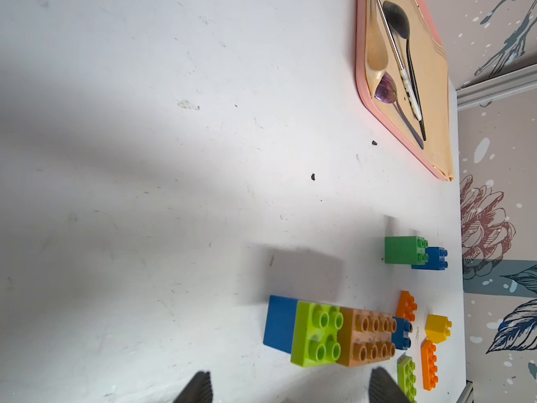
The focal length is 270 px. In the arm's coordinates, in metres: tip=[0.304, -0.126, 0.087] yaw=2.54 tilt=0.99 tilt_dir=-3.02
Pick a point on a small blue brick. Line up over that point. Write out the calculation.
Small blue brick: at (282, 307)
Spot straight below the gripper: (183, 340)
Offset right in the picture ~ 0.064 m
Offset up in the picture ~ 0.010 m
Picture right, in the arm's axes = (cos(yaw), sin(yaw)) = (cos(2.54), sin(2.54)) = (-0.824, 0.566)
Picture up, in the arm's axes = (-sin(yaw), cos(yaw)) = (-0.566, -0.824)
Move = offset right * picture right + offset up * picture up = 0.064 * (-0.824, 0.566) + 0.010 * (-0.566, -0.824) = (-0.058, 0.028) m
Target = tip + move = (0.304, -0.126) + (-0.058, 0.028) = (0.246, -0.098) m
Distance to move = sqrt((-0.058)**2 + 0.028**2) = 0.064 m
Lined up to begin with (within 0.02 m)? 0.064 >= 0.02, so no
